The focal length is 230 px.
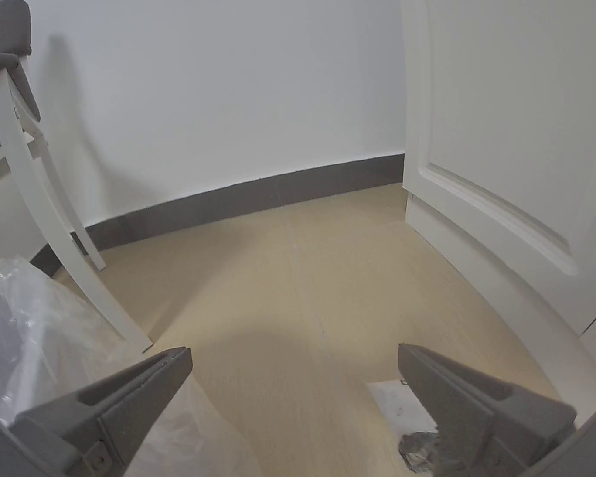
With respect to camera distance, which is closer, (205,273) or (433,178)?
(433,178)

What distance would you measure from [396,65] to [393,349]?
669mm

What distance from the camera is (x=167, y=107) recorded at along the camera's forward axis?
0.445m

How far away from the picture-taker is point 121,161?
0.480m

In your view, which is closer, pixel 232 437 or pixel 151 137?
pixel 232 437

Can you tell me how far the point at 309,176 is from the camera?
2.028ft

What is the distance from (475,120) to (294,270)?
37.3 centimetres

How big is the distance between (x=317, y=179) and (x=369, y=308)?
407 mm

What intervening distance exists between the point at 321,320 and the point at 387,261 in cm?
17.4

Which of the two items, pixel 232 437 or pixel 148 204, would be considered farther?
pixel 148 204

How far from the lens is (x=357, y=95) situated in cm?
52.5

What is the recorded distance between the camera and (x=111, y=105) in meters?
0.401

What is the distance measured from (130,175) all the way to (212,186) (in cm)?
23.3

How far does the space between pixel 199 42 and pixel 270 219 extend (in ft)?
1.544

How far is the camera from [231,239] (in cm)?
54.0

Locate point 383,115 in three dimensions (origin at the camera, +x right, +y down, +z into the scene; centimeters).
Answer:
(24.0, -34.4, 56.4)

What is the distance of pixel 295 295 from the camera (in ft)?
1.210

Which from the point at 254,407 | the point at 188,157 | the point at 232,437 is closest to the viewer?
the point at 232,437

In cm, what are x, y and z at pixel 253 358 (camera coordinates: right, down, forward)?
(-6.0, 16.4, 28.2)

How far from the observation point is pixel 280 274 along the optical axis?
414mm

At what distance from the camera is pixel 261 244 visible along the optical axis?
502 millimetres

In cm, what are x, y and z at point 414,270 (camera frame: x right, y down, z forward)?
(20.7, 5.6, 37.4)

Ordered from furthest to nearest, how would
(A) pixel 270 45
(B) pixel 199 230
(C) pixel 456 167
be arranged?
(B) pixel 199 230, (A) pixel 270 45, (C) pixel 456 167
